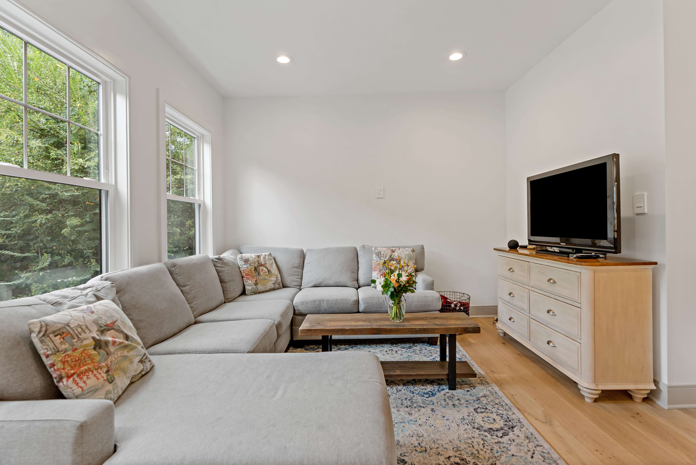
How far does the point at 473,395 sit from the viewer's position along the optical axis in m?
2.02

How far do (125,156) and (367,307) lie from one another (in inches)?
84.8

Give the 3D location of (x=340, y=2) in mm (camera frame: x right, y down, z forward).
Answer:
(-48, -1557, 2164)

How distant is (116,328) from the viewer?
1.31m

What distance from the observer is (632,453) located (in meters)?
1.49

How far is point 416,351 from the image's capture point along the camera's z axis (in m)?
2.72

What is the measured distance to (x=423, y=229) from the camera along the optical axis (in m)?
3.73

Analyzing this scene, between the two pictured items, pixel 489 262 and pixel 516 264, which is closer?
pixel 516 264

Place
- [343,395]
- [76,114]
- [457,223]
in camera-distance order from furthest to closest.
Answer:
[457,223] → [76,114] → [343,395]

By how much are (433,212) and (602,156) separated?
5.94ft

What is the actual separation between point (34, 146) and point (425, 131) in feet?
10.9

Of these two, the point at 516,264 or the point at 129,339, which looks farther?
the point at 516,264

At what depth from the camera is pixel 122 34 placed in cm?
207

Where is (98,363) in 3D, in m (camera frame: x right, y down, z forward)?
(-0.91, 0.48, 1.17)

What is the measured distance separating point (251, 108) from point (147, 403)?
336cm

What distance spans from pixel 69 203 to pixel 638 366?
3.41 m

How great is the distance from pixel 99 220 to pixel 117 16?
1.30 metres

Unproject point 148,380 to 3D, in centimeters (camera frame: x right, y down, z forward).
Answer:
(-84, 62, 134)

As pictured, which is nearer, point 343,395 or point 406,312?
point 343,395

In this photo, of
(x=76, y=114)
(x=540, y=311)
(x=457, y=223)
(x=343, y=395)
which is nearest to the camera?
(x=343, y=395)

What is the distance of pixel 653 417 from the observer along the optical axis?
176cm

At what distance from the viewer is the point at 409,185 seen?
373 centimetres

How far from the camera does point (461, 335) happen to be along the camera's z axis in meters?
3.15
